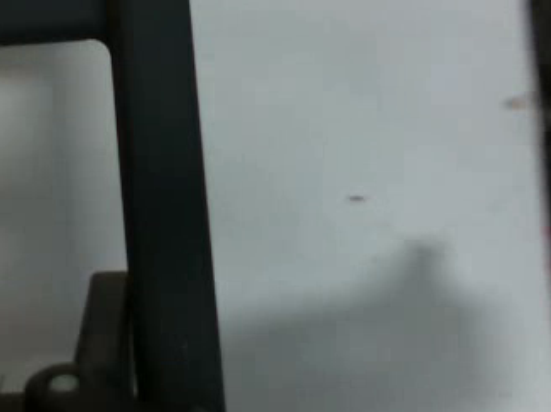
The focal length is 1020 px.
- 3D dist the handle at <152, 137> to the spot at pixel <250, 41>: 9.1 centimeters.
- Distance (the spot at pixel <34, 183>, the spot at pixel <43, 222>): 0.9 centimeters.
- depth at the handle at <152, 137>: 15.4 centimeters.
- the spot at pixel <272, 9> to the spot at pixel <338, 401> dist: 9.2 centimeters.
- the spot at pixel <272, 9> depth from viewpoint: 24.0 centimeters.
